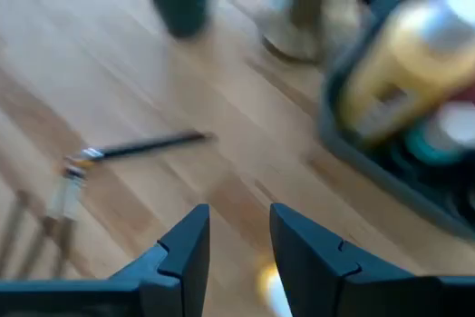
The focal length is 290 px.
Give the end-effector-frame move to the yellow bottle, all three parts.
You'd move 9.9 centimeters to the right, 5.3 centimeters up and 6.7 centimeters forward.
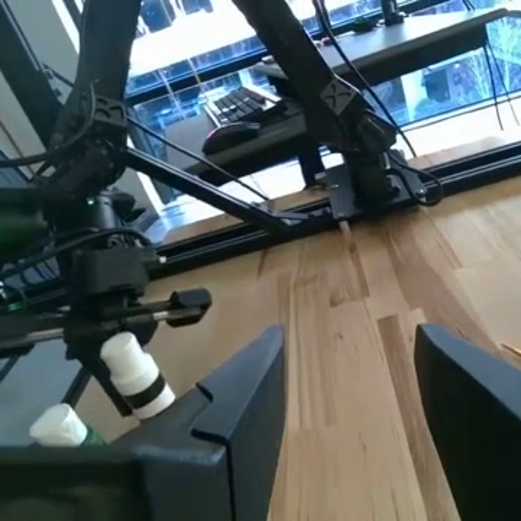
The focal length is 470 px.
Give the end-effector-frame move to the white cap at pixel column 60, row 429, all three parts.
You'd move 17.0 centimeters to the left, 14.6 centimeters down and 13.9 centimeters forward.
